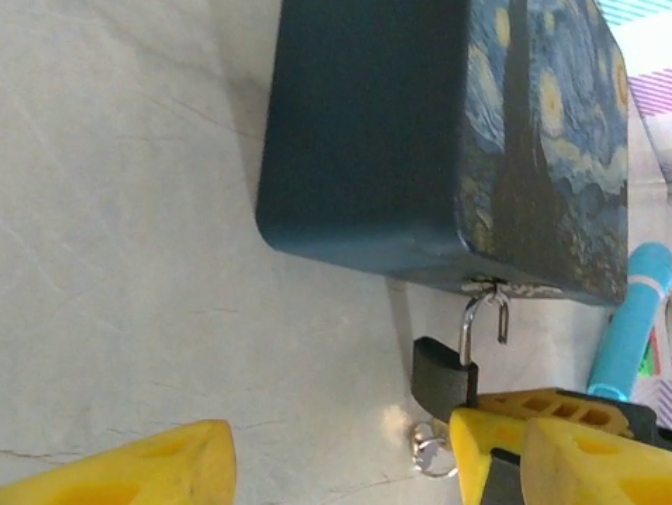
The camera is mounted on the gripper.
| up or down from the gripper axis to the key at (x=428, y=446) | down |
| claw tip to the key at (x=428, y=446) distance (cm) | 17.5 |
